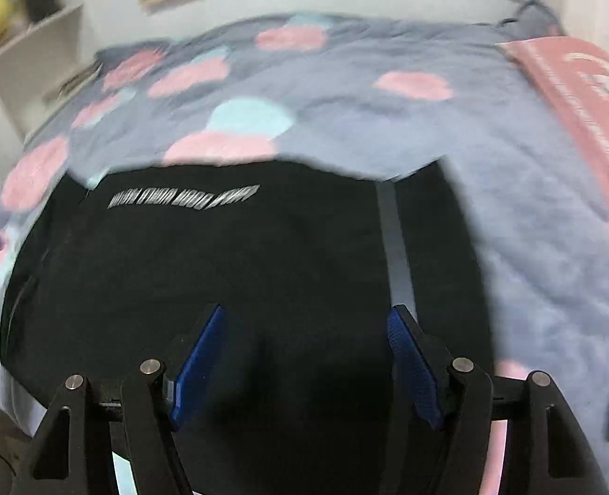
Query: From the camera's point of view, is the spot at <435, 284> more than 8cm away? Format: JSON
Result: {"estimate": true}
Query: What is the depth value of the spot at <140, 229>? [cm] Round it. Format: JSON
Result: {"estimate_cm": 22}
Query: How far back from the lens is the spot at <483, 212>? [cm] Round it. Format: JSON
Result: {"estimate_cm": 28}
Query: How far back from the lens is the spot at <412, 290>? [cm] Round it. Format: JSON
Result: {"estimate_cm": 18}
Query: In the actual world, the spot at <483, 212> is how far from the spot at <412, 290>? [cm] Round it. Format: JSON
Result: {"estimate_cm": 18}
Query: Check if the spot at <299, 295> is closer to camera than the spot at <298, 358>. Format: JSON
Result: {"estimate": false}
